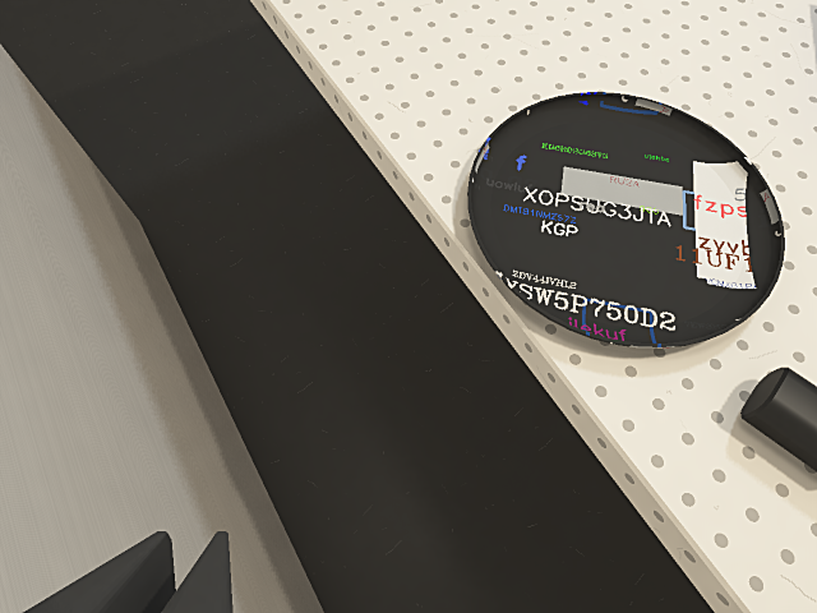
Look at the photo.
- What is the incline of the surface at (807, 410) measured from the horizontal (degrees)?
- 1 deg
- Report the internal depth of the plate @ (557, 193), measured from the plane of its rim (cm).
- 1 centimeter
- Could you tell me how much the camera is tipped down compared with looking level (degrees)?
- 64 deg
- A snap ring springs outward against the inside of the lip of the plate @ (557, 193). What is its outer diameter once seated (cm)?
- 18 centimeters
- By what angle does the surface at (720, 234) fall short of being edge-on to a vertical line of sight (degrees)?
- 90 deg
